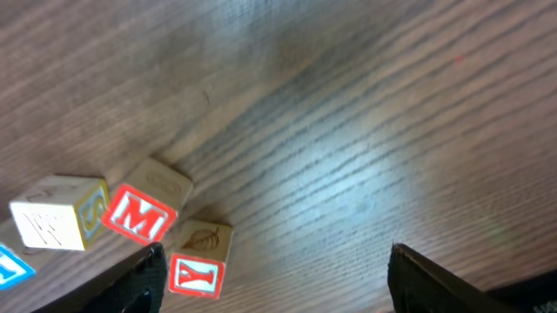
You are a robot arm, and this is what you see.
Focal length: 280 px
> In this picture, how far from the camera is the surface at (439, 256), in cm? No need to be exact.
The depth is 19 centimeters.
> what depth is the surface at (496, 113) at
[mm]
About 150 millimeters.
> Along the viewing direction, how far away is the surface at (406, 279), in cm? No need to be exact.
It's roughly 8 centimeters from the lens.
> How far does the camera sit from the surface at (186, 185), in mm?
160 millimeters, roughly.
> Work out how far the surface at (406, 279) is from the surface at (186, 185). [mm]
119 millimeters
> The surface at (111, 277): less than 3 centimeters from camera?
no
